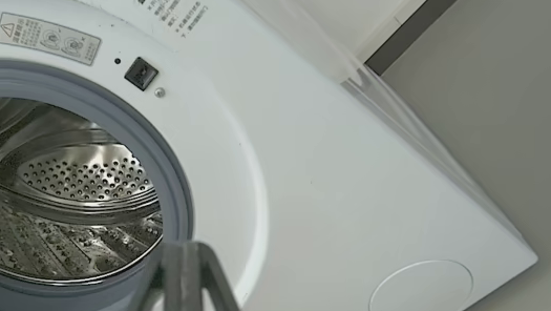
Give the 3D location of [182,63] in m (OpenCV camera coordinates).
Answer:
(-0.078, -0.076, 0.435)

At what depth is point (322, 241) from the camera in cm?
53.8

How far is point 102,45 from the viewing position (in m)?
0.423

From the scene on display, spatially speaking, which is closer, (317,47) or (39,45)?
(39,45)

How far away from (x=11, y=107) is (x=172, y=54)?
50.9 centimetres

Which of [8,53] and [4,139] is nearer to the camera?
[8,53]

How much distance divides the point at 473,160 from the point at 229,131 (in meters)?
0.455

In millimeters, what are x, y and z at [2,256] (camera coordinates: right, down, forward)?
(-363, 131, 633)

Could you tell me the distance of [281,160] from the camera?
0.481 meters

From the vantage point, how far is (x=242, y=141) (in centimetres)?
47.4

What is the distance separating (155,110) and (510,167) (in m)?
0.501

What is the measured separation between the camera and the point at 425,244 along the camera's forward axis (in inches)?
22.11

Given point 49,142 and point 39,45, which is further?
point 49,142

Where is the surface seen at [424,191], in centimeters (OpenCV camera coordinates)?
(13.8, 3.6, 52.8)

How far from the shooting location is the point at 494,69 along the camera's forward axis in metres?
0.879

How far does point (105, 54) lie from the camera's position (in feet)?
1.401

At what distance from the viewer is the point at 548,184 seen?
690mm

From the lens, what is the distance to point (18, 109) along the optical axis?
80.6 cm

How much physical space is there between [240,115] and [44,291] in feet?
1.214

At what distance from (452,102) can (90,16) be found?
2.140 ft

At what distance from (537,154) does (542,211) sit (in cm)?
8.7

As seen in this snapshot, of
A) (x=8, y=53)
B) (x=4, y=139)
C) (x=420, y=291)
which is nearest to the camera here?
(x=8, y=53)

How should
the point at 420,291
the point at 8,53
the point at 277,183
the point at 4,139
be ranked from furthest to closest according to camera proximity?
the point at 4,139, the point at 420,291, the point at 277,183, the point at 8,53
